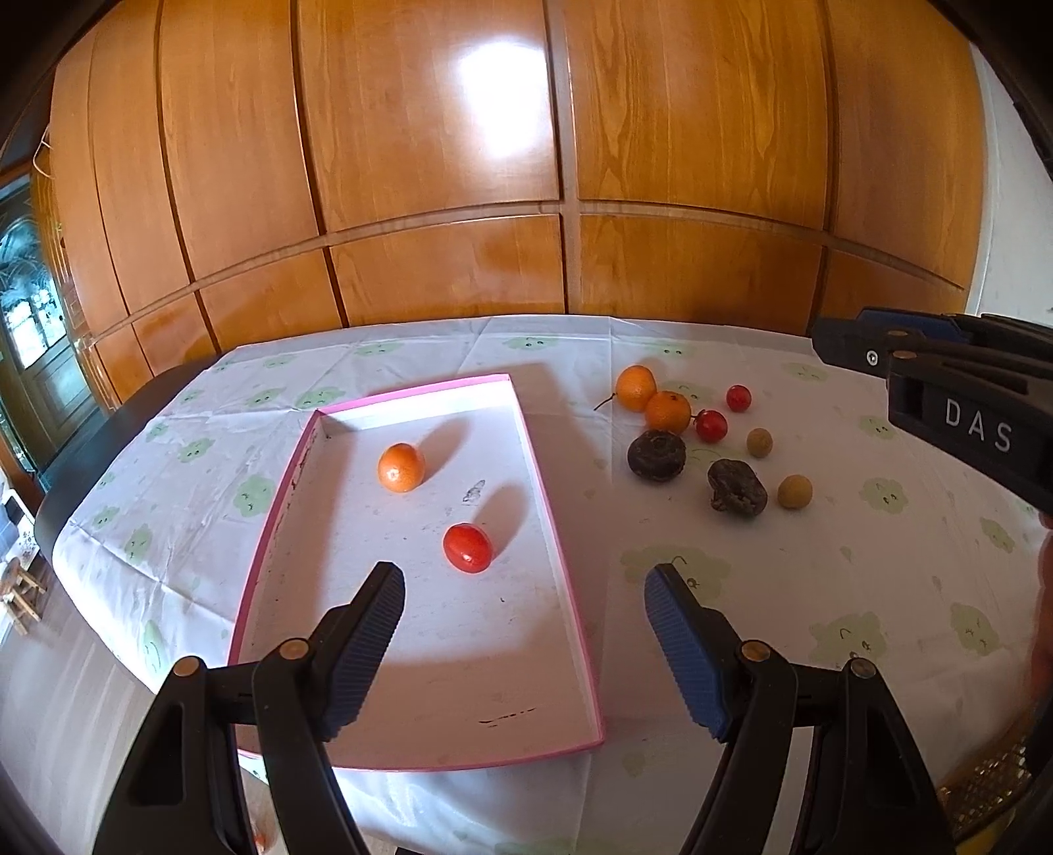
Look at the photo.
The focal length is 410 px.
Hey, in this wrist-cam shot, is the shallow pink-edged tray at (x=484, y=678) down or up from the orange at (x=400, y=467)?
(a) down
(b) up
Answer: (a)
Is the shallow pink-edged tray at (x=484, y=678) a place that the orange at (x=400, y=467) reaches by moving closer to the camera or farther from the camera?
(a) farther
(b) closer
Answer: (b)
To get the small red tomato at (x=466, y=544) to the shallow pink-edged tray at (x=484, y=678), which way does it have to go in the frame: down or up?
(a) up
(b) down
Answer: (b)
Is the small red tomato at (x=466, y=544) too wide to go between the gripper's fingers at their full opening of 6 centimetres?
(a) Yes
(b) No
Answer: (b)
